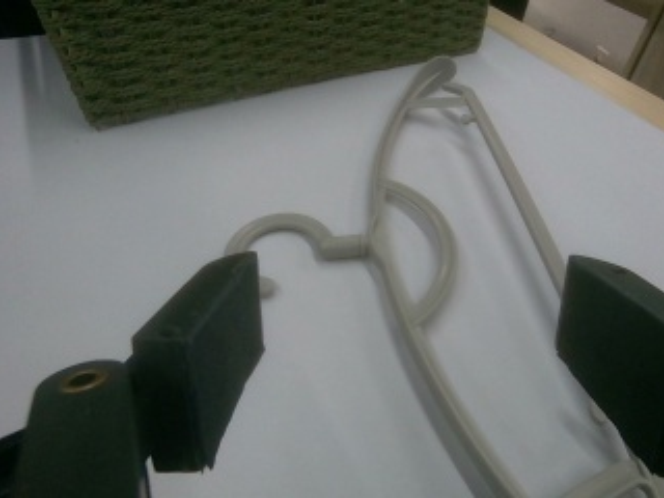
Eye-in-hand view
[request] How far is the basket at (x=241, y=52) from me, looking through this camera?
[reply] 36.7 cm
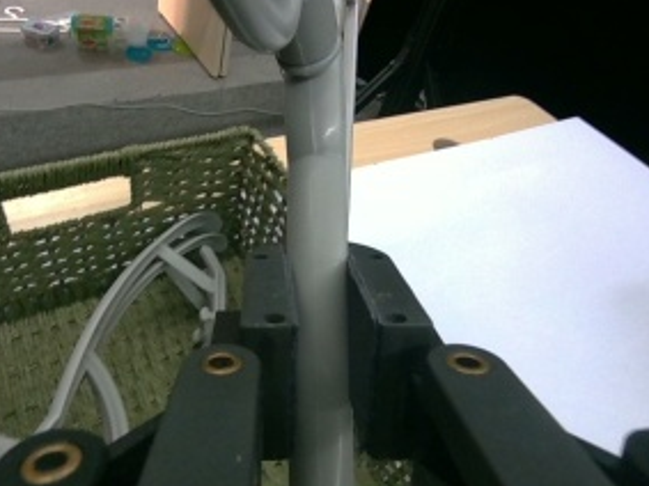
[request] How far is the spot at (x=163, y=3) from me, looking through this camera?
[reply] 202.3 cm
